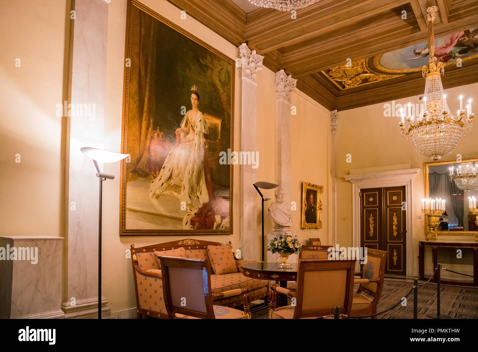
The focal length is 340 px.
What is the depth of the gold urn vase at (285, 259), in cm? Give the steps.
Endpoints: (285, 252), (285, 269)
Physical size: about 22.4 cm
Apparent size = 269 - 252 = 17 px
Depth = focal length * physical size / apparent size = 340 * 22.4 / 17 = 448.0 cm
